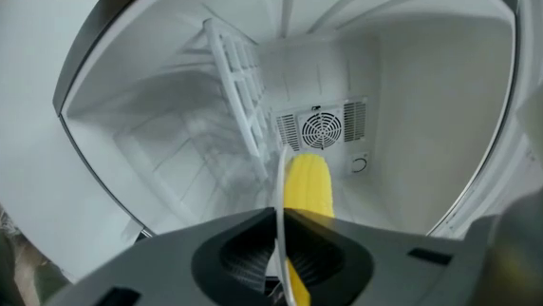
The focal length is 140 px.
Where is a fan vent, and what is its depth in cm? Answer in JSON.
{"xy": [321, 131], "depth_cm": 27.8}
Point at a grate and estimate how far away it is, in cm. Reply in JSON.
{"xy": [287, 124], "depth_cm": 28.4}
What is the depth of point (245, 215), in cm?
8.9
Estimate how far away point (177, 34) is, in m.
0.063
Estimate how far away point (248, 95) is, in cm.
11.2
